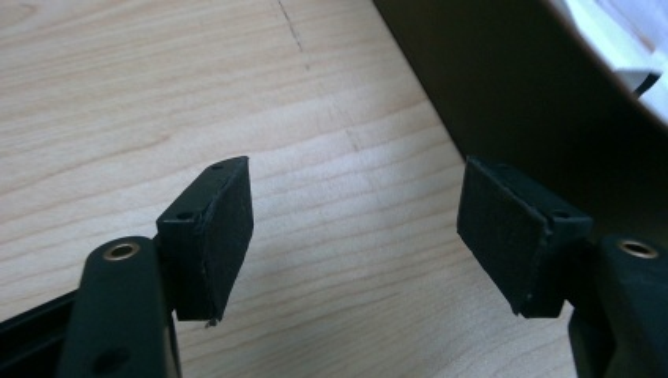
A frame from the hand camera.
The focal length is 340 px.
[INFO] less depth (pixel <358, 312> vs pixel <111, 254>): pixel <111, 254>
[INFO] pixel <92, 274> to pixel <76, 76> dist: 12.6 cm
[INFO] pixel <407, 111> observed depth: 14.7 cm
